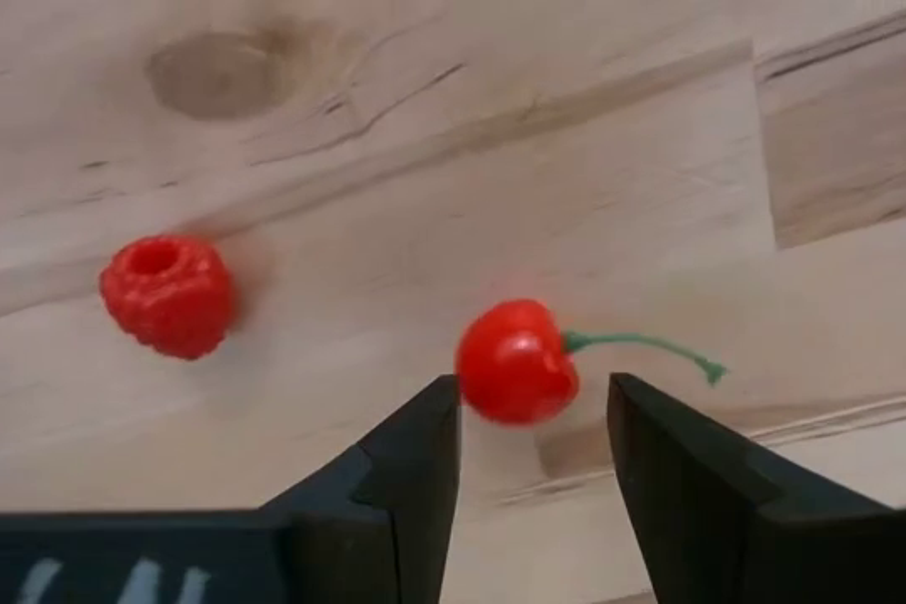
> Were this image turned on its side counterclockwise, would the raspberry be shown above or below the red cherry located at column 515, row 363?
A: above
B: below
B: below
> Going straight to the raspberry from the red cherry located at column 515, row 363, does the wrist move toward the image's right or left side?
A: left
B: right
A: left
